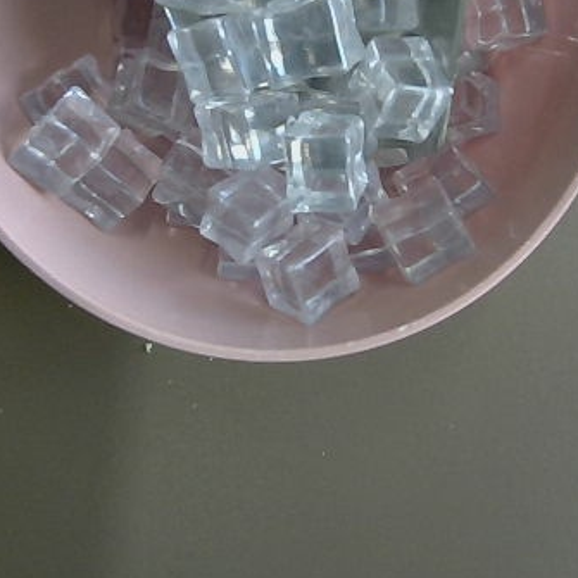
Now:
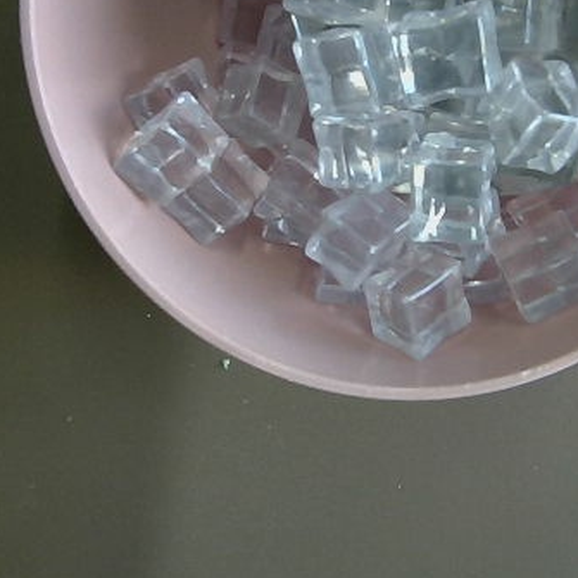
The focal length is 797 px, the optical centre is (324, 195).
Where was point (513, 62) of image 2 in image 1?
[372, 41]
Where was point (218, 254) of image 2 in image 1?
[120, 240]
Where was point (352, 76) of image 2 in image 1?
[221, 62]
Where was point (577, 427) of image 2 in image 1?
[487, 384]
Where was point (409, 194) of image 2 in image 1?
[287, 169]
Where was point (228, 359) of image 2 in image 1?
[147, 343]
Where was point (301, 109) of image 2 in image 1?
[187, 97]
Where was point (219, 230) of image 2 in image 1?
[120, 216]
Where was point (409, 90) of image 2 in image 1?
[279, 72]
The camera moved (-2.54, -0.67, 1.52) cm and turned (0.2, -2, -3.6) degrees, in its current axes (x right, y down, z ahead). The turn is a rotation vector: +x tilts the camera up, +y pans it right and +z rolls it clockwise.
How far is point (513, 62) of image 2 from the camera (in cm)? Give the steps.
Same point in image 1: (372, 41)
Lens distortion: small
Without the rotation = (372, 41) rotated by (-0.2, 2, 3.6) degrees = (409, 48)
Shift in x = 409 - 513 = -104 px
Pixels from centre = 409 - 324 = 85 px
Depth = (focal length × move right - pixels from centre × move ahead) / shift = (797 × (-2.54) - 85 × 1.52) / (-104) = (-2024.38 - 129.2) / (-104) = -2153.58 / (-104) = 20.7 cm
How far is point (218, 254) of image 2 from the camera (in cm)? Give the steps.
Same point in image 1: (120, 240)
Lens distortion: small
Without the rotation = (120, 240) rotated by (-0.2, 2, 3.6) degrees = (147, 230)
Shift in x = 147 - 218 = -71 px
Pixels from centre = 147 - 324 = -177 px
Depth = (focal length × move right - pixels from centre × move ahead) / shift = (797 × (-2.54) - (-177) × 1.52) / (-71) = (-2024.38 - (-269.04)) / (-71) = -1755.34 / (-71) = 24.7 cm
